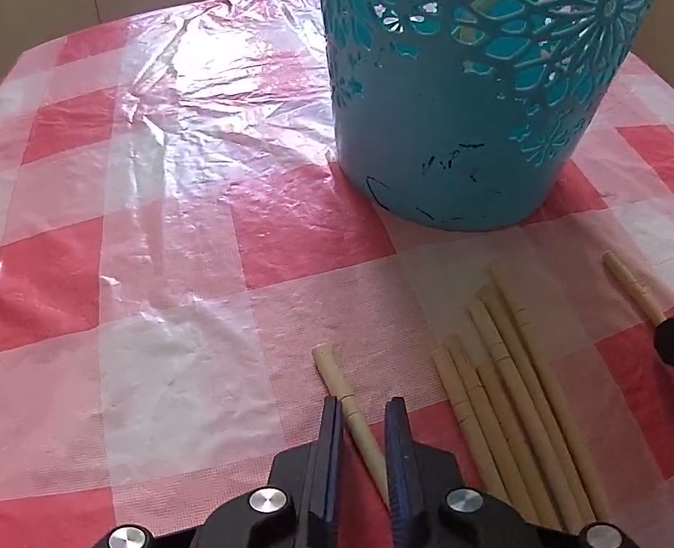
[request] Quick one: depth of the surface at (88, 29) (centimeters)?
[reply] 29.3 cm
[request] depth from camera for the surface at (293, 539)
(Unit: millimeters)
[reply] 69 mm
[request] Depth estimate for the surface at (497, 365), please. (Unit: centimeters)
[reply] 13.8 cm
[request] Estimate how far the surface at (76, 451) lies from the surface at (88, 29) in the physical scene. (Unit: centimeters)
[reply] 33.2 cm
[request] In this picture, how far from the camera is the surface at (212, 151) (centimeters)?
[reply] 19.9 cm
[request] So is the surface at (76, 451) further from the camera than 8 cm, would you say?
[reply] yes
